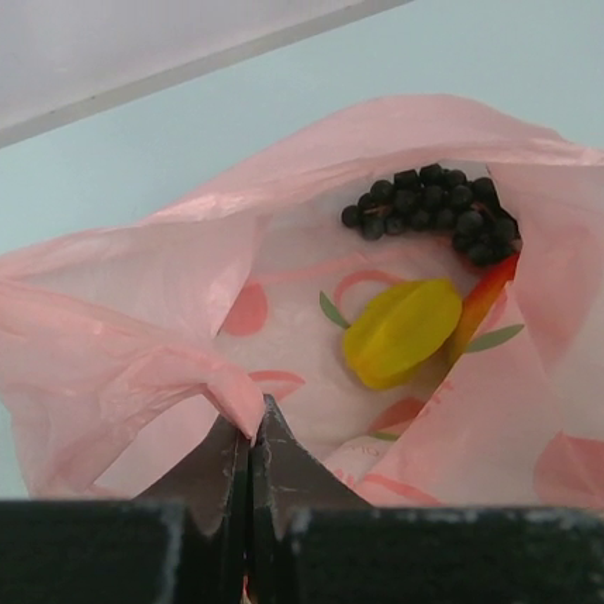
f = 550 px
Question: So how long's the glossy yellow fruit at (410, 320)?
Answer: 0.092 m

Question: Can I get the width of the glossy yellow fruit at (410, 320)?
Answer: 0.056 m

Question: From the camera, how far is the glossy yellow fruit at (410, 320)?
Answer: 0.366 m

